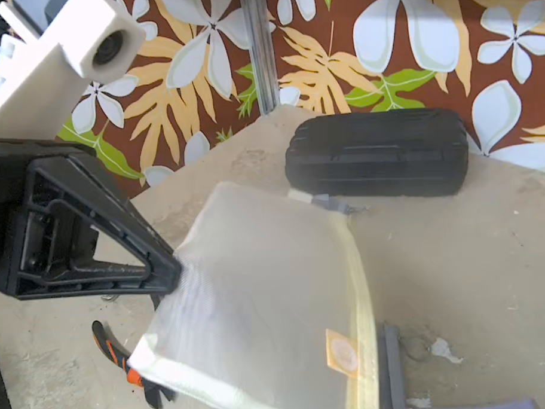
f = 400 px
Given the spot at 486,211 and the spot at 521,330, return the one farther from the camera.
The spot at 486,211.
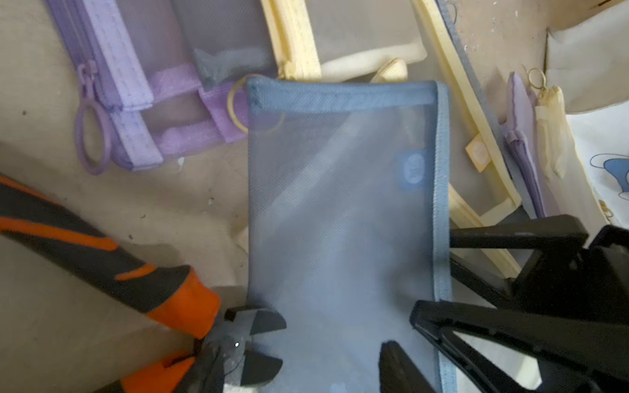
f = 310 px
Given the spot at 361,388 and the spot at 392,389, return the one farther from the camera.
The spot at 361,388.
